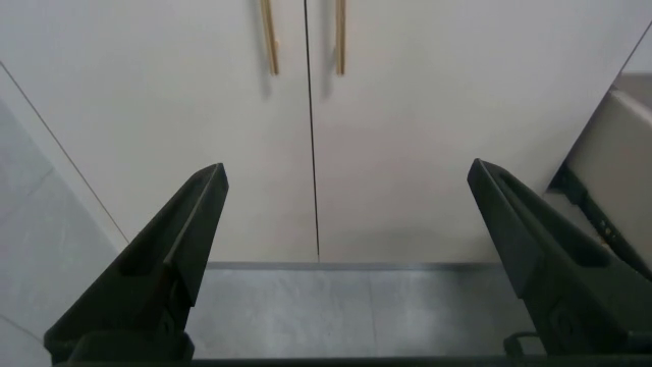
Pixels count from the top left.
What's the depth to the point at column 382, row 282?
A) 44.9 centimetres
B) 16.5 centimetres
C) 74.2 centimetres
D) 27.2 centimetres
C

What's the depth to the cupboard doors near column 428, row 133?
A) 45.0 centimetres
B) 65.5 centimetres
A

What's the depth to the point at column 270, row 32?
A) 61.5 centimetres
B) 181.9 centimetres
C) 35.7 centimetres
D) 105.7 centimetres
C

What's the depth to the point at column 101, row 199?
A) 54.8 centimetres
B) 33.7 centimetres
A

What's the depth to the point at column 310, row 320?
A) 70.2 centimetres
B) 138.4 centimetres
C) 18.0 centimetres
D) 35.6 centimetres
A

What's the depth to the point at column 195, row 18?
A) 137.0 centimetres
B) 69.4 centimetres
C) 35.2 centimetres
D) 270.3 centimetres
C

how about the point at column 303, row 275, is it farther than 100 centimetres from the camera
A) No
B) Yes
A

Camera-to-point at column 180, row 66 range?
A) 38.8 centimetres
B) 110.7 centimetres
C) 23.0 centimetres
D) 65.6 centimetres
A

